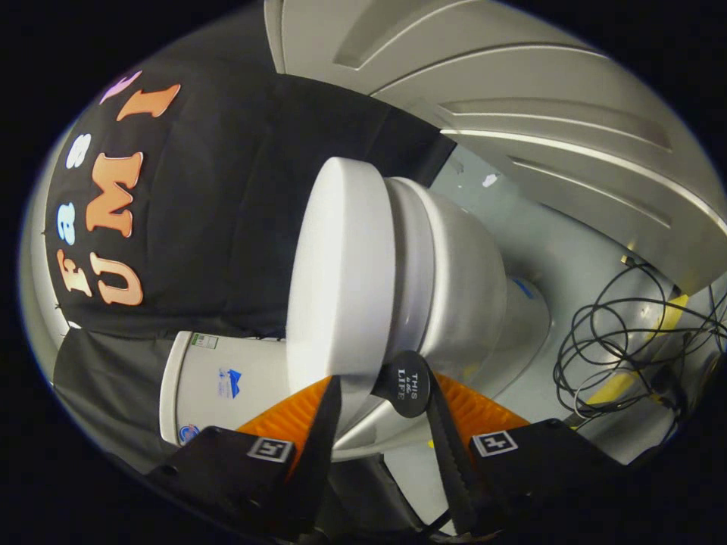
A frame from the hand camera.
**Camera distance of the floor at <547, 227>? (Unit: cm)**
38.3 cm

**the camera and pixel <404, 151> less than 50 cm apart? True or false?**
false

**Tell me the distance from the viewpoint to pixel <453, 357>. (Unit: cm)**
15.6 cm

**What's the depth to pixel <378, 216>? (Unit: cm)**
15.1 cm

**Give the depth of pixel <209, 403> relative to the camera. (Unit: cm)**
35.7 cm

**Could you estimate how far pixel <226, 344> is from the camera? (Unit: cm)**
53.4 cm

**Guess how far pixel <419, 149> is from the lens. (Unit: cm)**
104.5 cm

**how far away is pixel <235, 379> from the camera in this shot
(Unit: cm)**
44.7 cm

